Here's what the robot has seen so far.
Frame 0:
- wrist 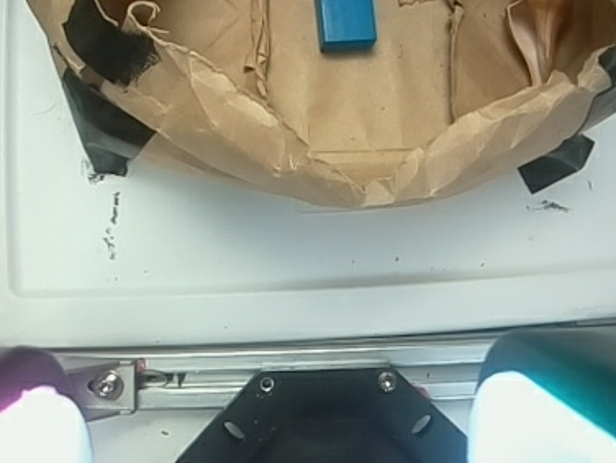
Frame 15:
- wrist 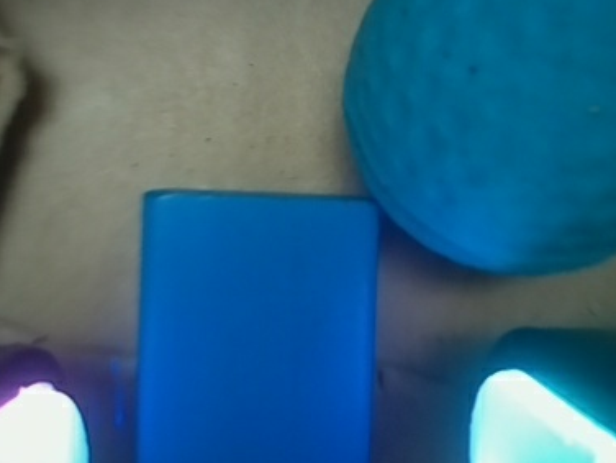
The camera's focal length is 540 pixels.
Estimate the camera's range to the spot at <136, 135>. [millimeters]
About 75 millimetres.
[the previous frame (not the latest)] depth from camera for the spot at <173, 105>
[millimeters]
About 176 millimetres.
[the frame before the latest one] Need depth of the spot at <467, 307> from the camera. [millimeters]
About 301 millimetres.
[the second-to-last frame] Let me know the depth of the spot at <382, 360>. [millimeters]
About 299 millimetres.
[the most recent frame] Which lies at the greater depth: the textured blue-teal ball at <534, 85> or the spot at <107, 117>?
The spot at <107, 117>.
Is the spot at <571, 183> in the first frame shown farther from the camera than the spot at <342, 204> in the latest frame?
Yes.
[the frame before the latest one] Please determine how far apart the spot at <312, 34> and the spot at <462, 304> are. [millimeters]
About 169 millimetres.
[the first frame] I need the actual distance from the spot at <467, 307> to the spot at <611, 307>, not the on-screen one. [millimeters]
About 81 millimetres.
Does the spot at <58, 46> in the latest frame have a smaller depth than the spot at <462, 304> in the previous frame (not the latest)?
Yes.
